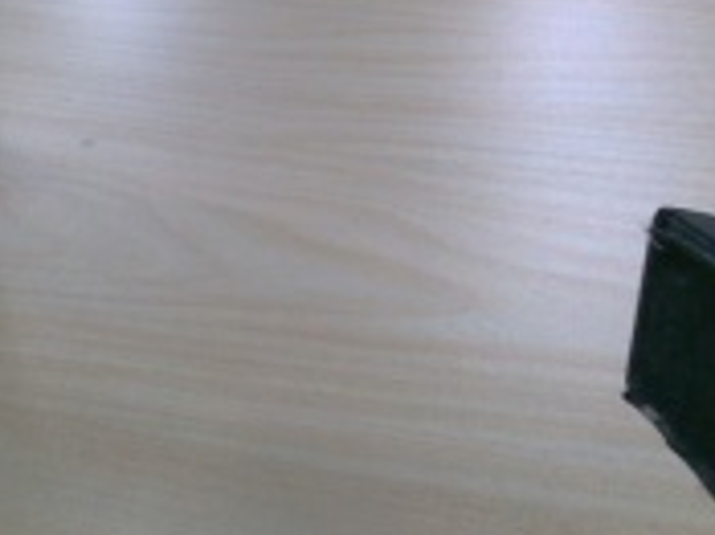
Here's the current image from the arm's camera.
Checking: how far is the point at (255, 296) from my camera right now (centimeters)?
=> The depth is 19.3 centimeters.
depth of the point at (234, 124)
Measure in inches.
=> It's 9.7 inches away.
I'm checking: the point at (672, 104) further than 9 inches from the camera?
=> Yes.
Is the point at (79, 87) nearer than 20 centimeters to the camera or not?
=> No.
